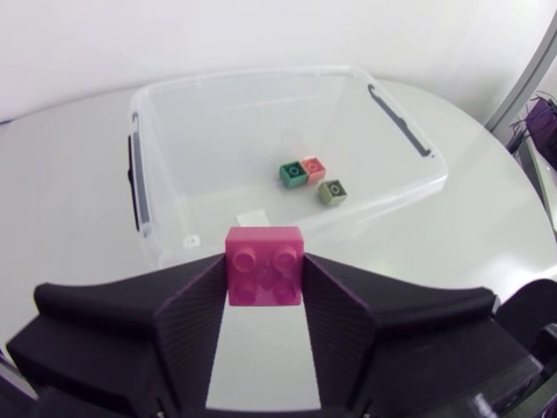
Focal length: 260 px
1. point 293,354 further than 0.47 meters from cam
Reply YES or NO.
NO
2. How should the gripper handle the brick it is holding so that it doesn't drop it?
Keep a firm, steady grip on its sides
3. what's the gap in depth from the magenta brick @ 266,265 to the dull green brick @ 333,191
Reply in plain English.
Relative to the magenta brick @ 266,265, the dull green brick @ 333,191 is further back by 0.269 meters.
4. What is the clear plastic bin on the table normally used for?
It is normally used for storing and carrying things.
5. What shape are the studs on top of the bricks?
Round
